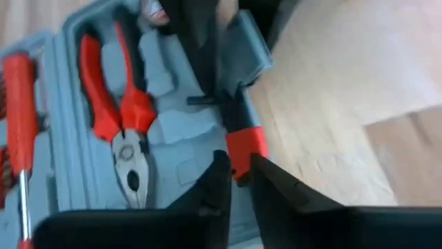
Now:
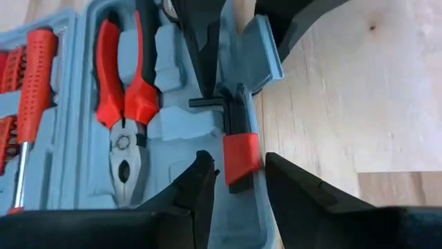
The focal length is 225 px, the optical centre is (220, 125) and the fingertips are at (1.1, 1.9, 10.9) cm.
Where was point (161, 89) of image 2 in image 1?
[155, 95]
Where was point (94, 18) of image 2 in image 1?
[72, 35]
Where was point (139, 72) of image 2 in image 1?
[130, 82]
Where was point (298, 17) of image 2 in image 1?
[283, 3]
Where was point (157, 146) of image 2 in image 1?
[160, 150]
